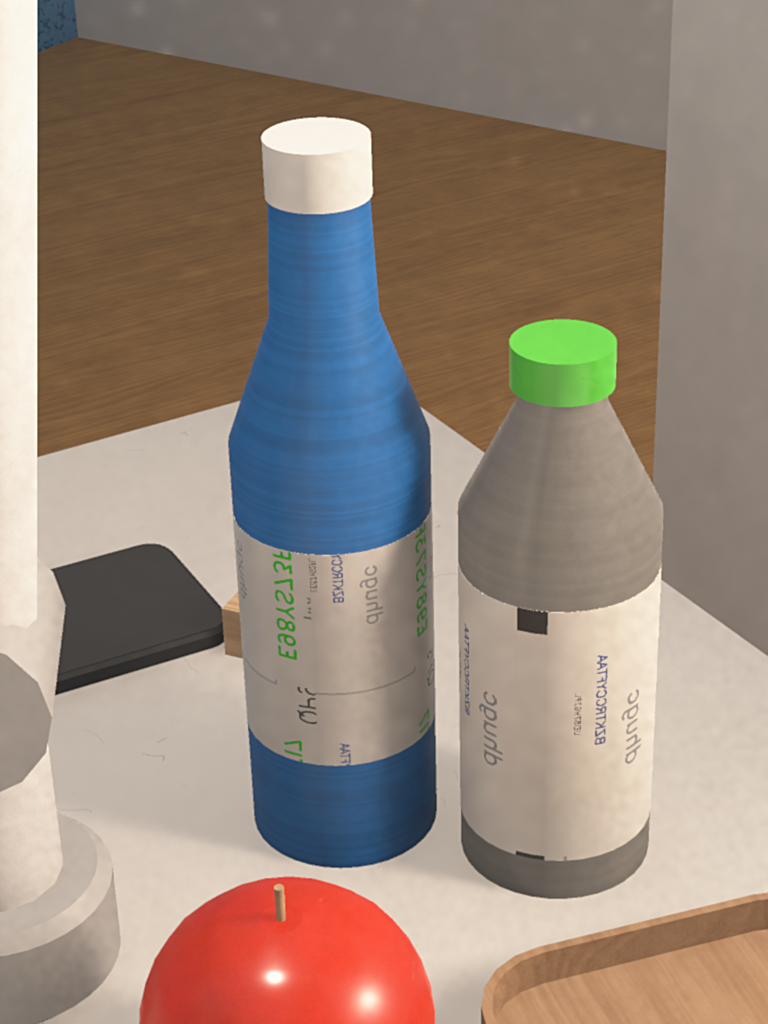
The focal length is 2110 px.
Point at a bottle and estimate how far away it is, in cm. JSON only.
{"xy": [558, 628], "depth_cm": 60.2}
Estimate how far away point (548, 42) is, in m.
3.697
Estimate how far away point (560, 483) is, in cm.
58.9
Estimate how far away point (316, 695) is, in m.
0.634
